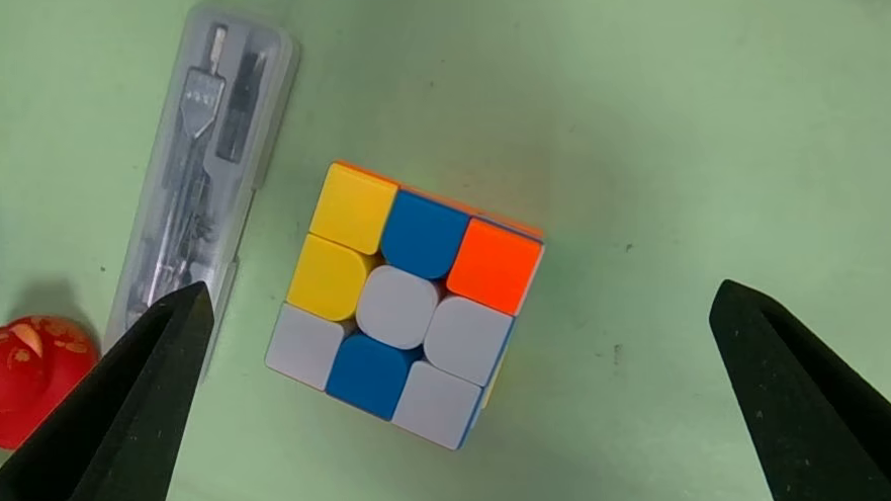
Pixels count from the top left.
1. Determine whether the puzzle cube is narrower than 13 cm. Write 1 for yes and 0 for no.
1
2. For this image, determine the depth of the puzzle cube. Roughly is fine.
16 cm
